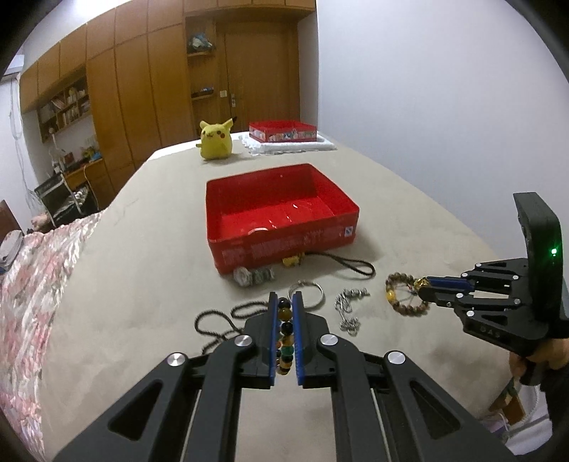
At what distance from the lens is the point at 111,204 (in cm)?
55.6

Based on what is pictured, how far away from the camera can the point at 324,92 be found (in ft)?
6.04

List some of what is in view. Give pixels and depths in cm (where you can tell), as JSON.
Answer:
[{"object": "multicoloured bead bracelet", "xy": [285, 334]}, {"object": "red tin", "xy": [283, 130], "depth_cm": 80.0}, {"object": "open red box", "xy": [281, 217], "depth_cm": 44.8}, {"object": "beige table", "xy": [142, 249], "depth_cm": 38.2}, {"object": "yellow plush", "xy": [215, 139], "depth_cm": 70.1}]

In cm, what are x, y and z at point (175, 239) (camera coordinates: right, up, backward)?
(-22.1, 0.4, -40.2)

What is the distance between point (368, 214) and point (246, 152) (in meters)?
0.58

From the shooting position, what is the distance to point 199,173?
2.187 feet

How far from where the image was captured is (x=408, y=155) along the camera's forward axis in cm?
111.8

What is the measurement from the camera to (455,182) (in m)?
0.84

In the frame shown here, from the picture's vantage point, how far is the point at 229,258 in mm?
316

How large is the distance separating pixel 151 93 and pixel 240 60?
1.18 meters

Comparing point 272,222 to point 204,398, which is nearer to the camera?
point 204,398

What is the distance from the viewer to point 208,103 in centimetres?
191.5

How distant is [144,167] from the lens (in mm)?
810

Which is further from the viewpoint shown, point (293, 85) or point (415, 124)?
point (293, 85)

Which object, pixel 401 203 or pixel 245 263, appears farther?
pixel 401 203

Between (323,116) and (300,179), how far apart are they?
6.492ft

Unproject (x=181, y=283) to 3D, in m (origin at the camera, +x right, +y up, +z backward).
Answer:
(-0.165, -0.067, -0.317)

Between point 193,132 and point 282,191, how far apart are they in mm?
1915
